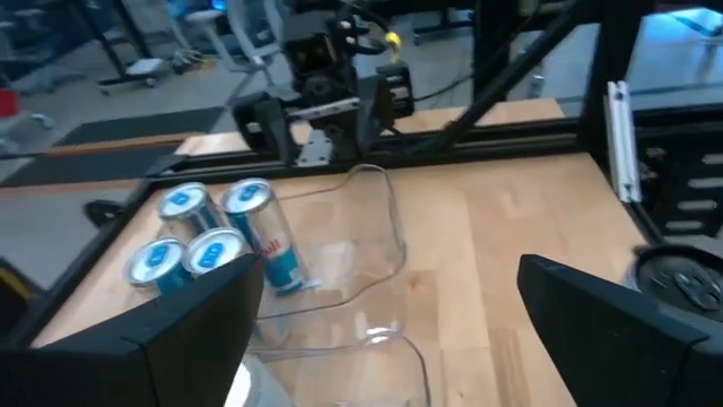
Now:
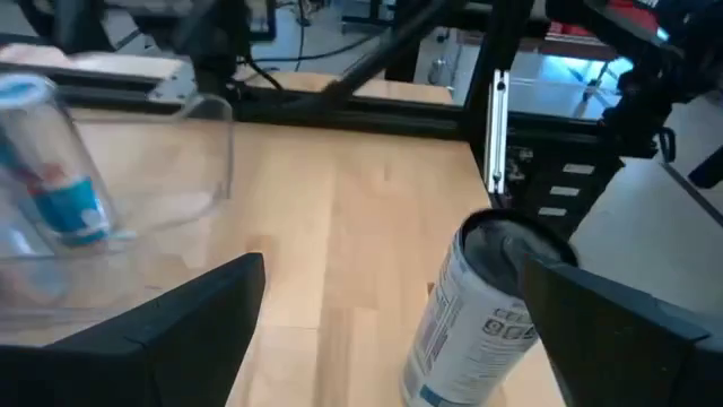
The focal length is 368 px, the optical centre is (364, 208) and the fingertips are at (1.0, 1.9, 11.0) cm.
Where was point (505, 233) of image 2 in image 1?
[674, 269]
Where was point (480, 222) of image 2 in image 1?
[648, 259]
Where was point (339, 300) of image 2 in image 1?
[500, 321]
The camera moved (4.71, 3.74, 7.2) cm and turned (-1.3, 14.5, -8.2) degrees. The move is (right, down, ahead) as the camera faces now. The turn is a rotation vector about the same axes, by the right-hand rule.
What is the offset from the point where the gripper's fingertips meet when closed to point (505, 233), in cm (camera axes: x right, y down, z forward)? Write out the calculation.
Match in image 1: (674, 269)
Lens distortion: small
Without the rotation = (674, 269) rotated by (1.3, -14.5, 8.2) degrees = (531, 283)
Shift in y = 283 - 233 = 50 px
Pixels from centre = 283 - 208 = 75 px
Depth = (focal length * move down - pixels from centre * move ahead) / shift = (368 * 3.74 - 75 * 7.2) / 50 = (1376.32 - 540) / 50 = 836.32 / 50 = 16.7 cm
Right of the camera = (x - centre x) * depth / focal length = (505 - 364) * 16.7 / 368 = 6.4 cm
Down from the camera = (y - centre y) * depth / focal length = (233 - 208) * 16.7 / 368 = 1.1 cm
Offset = (right, down, depth) - fingertips = (6.4, 1.1, 16.7) - (1.0, 1.9, 11.0) = (5.4, -0.8, 5.7) cm
Would the fingertips close on that exact spot? no
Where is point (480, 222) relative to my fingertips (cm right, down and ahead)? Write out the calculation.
Match in image 1: (648, 259)
Lens distortion: small
Without the rotation = (648, 259) rotated by (1.3, -14.5, 8.2) degrees = (513, 272)
Shift in y = 272 - 222 = 50 px
Pixels from centre = 272 - 208 = 64 px
Depth = (focal length * move down - pixels from centre * move ahead) / shift = (368 * 3.74 - 64 * 7.2) / 50 = (1376.32 - 460.8) / 50 = 915.52 / 50 = 18.3 cm
Right of the camera = (x - centre x) * depth / focal length = (480 - 364) * 18.3 / 368 = 5.8 cm
Down from the camera = (y - centre y) * depth / focal length = (222 - 208) * 18.3 / 368 = 0.7 cm
Offset = (right, down, depth) - fingertips = (5.8, 0.7, 18.3) - (1.0, 1.9, 11.0) = (4.8, -1.2, 7.3) cm
Would the fingertips close on that exact spot? no
